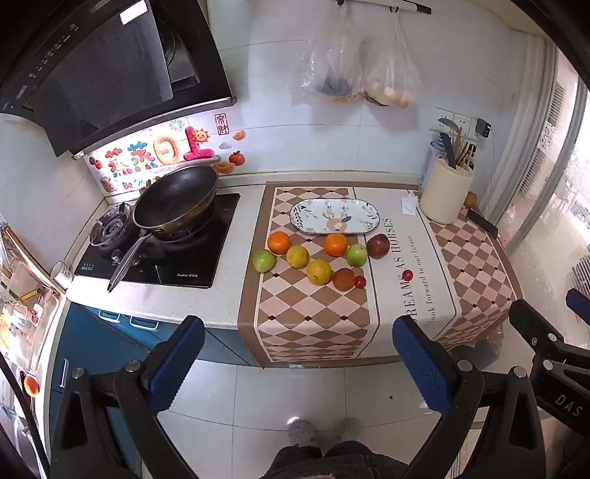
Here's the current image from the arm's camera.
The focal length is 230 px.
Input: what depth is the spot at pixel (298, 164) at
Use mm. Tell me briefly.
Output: About 824 millimeters.
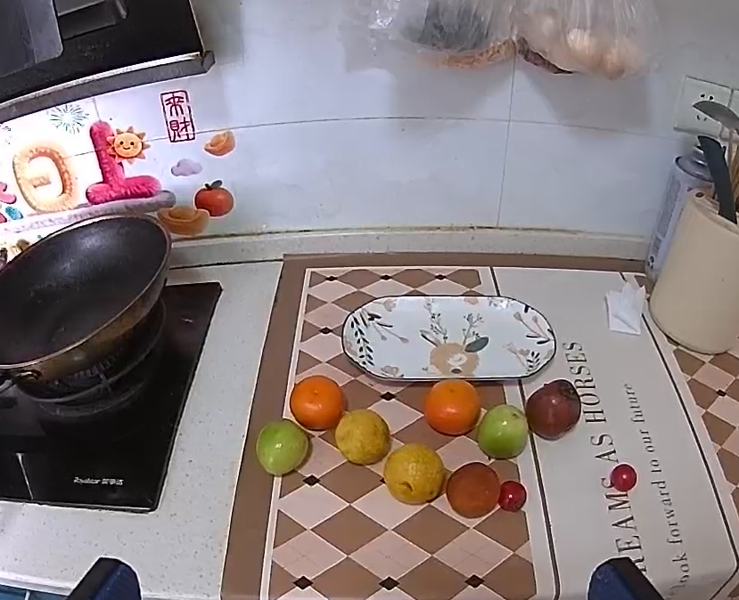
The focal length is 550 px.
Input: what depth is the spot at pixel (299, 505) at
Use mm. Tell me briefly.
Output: About 541 millimeters.
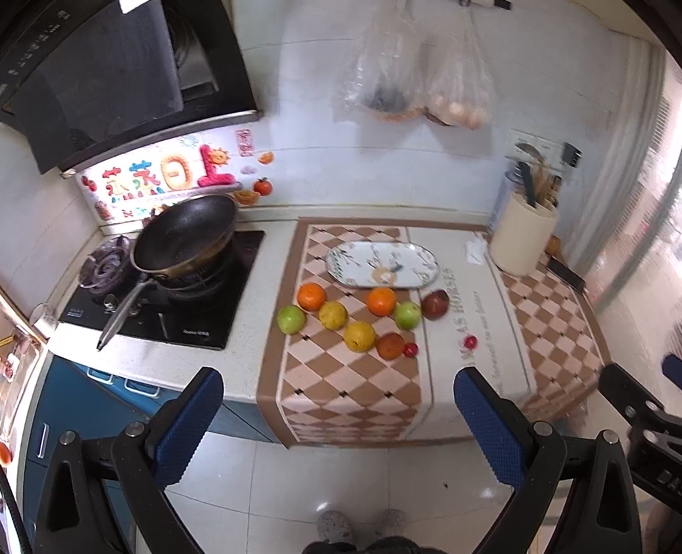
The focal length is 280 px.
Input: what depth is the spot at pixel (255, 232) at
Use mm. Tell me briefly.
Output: About 826 millimeters.
